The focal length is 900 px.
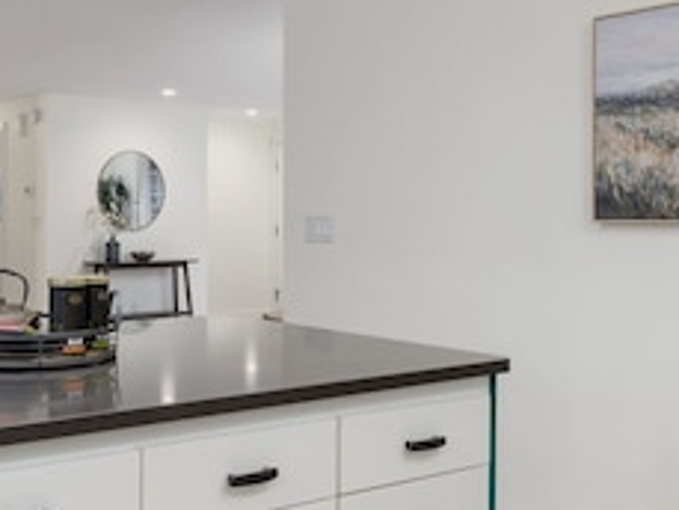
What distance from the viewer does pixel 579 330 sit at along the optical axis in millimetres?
3220

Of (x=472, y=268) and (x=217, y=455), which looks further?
(x=472, y=268)

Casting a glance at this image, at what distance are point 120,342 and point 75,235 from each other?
245 inches

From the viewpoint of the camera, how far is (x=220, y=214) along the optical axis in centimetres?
1014

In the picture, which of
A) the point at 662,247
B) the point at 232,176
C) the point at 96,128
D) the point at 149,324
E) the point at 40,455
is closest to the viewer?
the point at 40,455

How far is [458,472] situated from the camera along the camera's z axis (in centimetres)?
197

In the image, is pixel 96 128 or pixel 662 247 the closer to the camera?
pixel 662 247

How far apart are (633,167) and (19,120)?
21.4 feet

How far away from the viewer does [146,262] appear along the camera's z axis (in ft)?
27.6

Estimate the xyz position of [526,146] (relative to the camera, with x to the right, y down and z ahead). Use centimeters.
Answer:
(60, -37, 333)

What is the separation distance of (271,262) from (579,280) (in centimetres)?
758

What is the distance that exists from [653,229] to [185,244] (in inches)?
249

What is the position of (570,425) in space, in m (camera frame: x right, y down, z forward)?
(0.71, 0.56, 3.25)

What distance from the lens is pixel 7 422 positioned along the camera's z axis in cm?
125

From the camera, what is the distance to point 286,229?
4.19 m

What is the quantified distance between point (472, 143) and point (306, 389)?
2007 mm

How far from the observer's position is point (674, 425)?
3031mm

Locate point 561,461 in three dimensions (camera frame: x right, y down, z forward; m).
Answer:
(0.69, 0.68, 3.27)

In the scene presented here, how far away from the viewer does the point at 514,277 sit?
11.1 ft

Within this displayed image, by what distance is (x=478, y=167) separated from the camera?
3.45m

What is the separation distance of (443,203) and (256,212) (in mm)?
7041

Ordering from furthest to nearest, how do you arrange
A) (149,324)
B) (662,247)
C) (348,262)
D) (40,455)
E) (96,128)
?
(96,128) > (348,262) > (662,247) > (149,324) > (40,455)

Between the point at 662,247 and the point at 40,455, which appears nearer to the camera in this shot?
the point at 40,455
